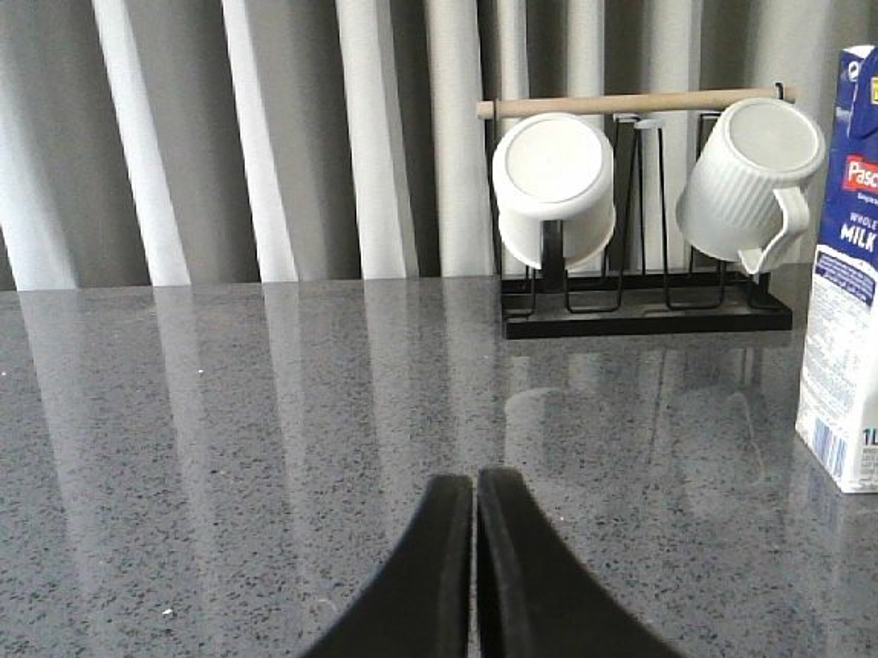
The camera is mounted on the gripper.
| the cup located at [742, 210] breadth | 8.2 cm. |
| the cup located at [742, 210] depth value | 52.8 cm. |
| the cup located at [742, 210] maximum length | 11.6 cm. |
